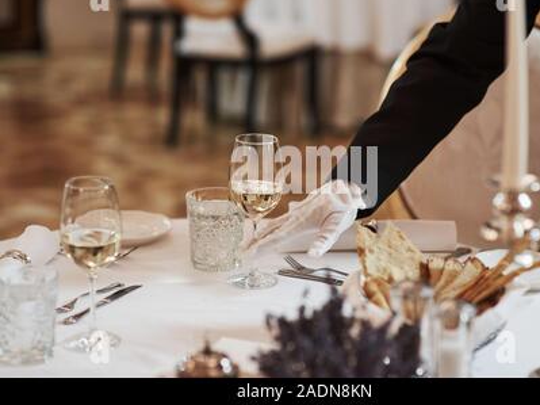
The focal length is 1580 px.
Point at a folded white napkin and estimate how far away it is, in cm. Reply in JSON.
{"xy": [409, 226], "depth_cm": 207.5}
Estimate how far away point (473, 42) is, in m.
2.24
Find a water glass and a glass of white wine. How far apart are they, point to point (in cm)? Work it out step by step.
Water glass: at (417, 316), depth ~ 158.2 cm
Glass of white wine: at (91, 243), depth ~ 178.2 cm
Difference across the image ~ 35.9 cm
Depth difference = 178.2 - 158.2 = 20.0 cm
Distance = sqrt(difference across the image**2 + depth difference**2) = sqrt(35.9**2 + 20.0**2) = 41.1 cm
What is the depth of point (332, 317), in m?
1.55
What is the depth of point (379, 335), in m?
1.53
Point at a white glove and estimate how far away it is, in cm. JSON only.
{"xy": [314, 218], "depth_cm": 196.5}
